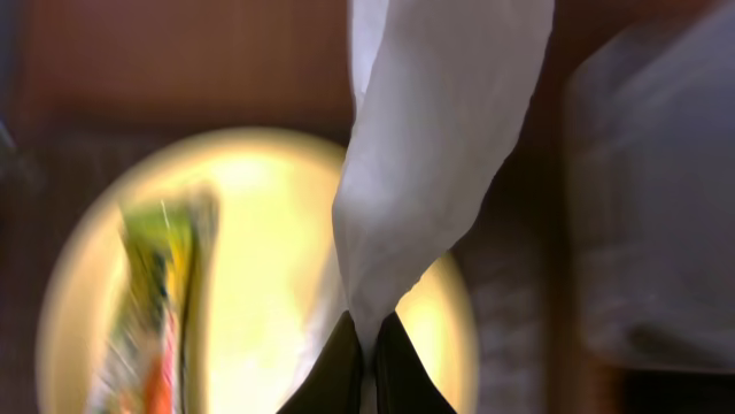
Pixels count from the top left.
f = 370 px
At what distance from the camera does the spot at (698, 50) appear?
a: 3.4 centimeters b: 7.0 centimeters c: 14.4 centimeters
c
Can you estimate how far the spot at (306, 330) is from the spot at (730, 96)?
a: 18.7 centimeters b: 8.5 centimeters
a
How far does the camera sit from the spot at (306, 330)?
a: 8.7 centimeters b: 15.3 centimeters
b
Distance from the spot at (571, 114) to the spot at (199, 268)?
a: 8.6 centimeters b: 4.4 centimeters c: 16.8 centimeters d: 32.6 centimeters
c
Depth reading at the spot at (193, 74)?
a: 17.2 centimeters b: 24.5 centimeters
a
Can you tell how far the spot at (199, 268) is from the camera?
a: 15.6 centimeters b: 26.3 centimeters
a
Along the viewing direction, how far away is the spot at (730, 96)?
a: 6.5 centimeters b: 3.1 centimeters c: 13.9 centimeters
c
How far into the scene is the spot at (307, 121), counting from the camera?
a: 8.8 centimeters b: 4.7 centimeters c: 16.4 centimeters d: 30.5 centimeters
c
